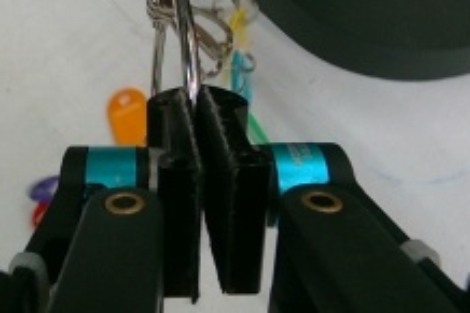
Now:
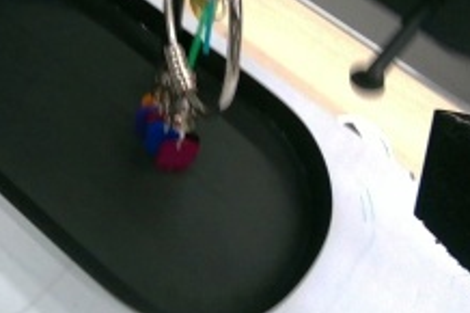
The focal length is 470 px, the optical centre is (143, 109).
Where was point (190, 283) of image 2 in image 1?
[386, 38]
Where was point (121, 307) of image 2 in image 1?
[301, 53]
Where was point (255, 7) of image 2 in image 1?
out of view
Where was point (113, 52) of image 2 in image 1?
out of view
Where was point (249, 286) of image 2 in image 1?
[460, 49]
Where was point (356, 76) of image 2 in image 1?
out of view
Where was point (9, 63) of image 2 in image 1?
out of view
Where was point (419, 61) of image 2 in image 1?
out of view
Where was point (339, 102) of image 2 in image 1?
out of view
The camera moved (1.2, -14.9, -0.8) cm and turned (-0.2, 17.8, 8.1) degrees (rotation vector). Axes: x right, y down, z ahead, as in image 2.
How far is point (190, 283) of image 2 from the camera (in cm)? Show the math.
Match in image 1: (386, 38)
Lens distortion: small
Corrected for the turn = (386, 38) rotated by (0.2, -17.8, -8.1) degrees = (212, 23)
Shift in y = 23 - 283 = -260 px
Pixels from centre = 23 - 109 = -86 px
Depth = (focal length × move down - pixels from centre × move ahead) / shift = (470 × (-14.9) - (-86) × (-0.8)) / (-260) = (-7003 - 68.8) / (-260) = -7071.8 / (-260) = 27.2 cm
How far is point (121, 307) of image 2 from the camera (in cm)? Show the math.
Match in image 1: (301, 53)
Lens distortion: small
Corrected for the turn = (301, 53) rotated by (0.2, -17.8, -8.1) degrees = (141, 44)
Shift in y = 44 - 307 = -263 px
Pixels from centre = 44 - 109 = -65 px
Depth = (focal length × move down - pixels from centre × move ahead) / shift = (470 × (-14.9) - (-65) × (-0.8)) / (-263) = (-7003 - 52) / (-263) = -7055 / (-263) = 26.8 cm
